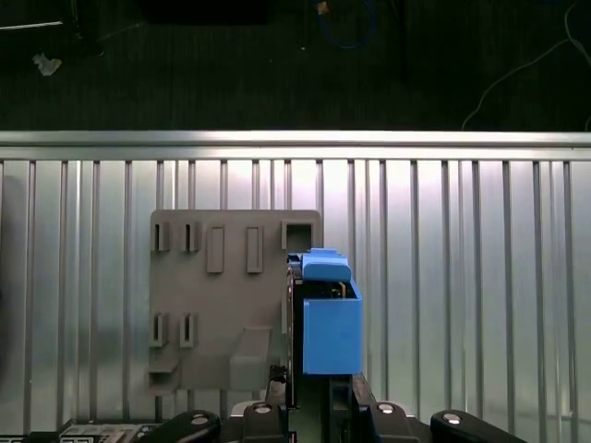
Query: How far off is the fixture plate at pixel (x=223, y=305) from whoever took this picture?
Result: Roughly 0.44 m.
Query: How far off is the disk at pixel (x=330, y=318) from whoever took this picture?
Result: Roughly 0.12 m.
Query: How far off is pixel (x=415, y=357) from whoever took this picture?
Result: Roughly 0.45 m.
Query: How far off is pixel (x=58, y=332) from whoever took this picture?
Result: Roughly 0.44 m.
